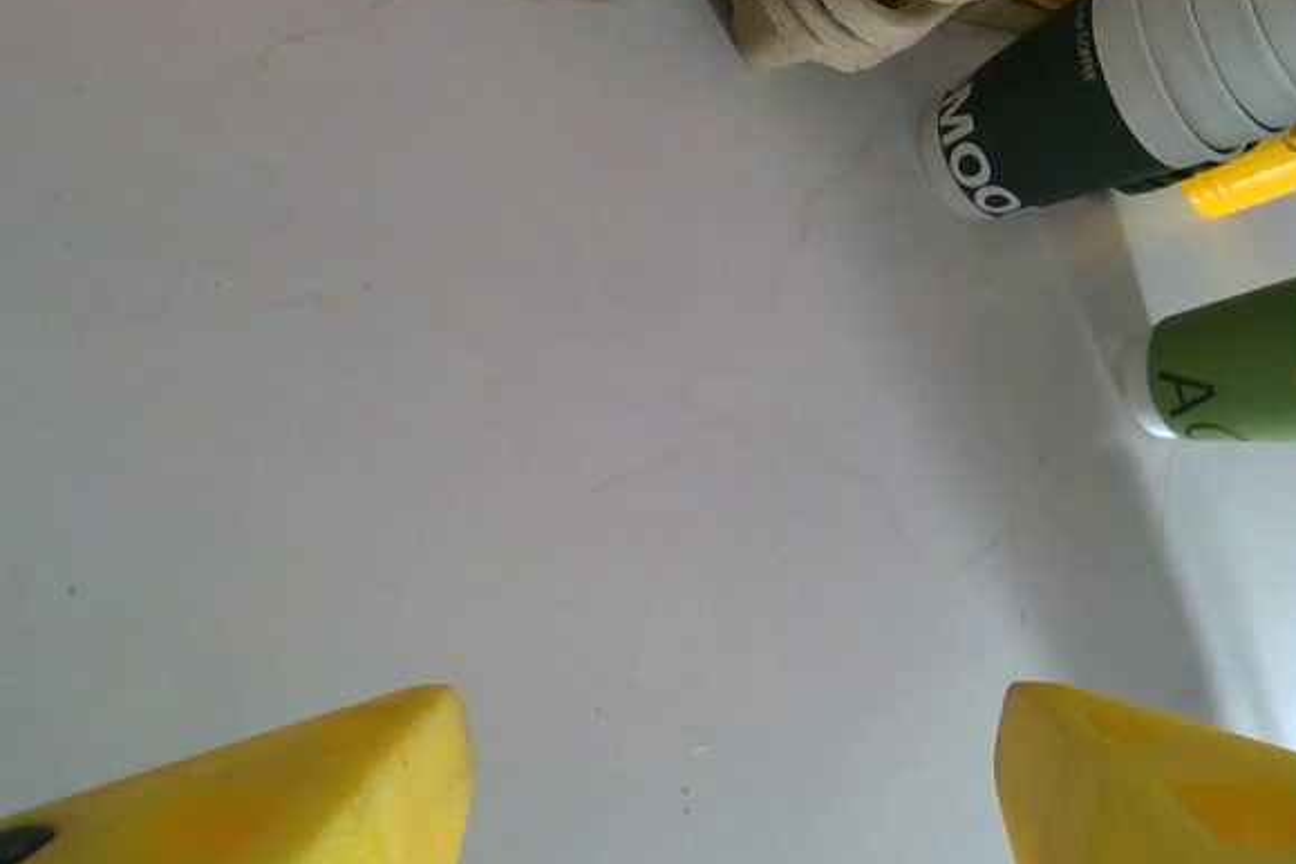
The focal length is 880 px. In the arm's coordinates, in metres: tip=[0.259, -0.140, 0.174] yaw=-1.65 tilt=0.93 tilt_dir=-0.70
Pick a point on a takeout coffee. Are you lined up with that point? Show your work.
Takeout coffee: at (1243, 377)
Going straight down, the gripper lands at: (340, 682)
Offset right in the picture ≈ 0.362 m
Offset up in the picture ≈ 0.121 m
Picture right, in the arm's axes = (cos(yaw), sin(yaw)) = (cos(-1.65), sin(-1.65)) = (-0.079, -0.997)
Picture up, in the arm's axes = (-sin(yaw), cos(yaw)) = (0.997, -0.079)
Move = offset right · picture right + offset up · picture up = 0.362 · (-0.079, -0.997) + 0.121 · (0.997, -0.079) = (0.092, -0.370) m
New position = tip + move = (0.259, -0.140) + (0.092, -0.370) = (0.351, -0.510) m
Distance to move = √(0.092² + (-0.370)²) = 0.381 m
Lined up (within 0.02 m)? 0.381 ≥ 0.02, so no
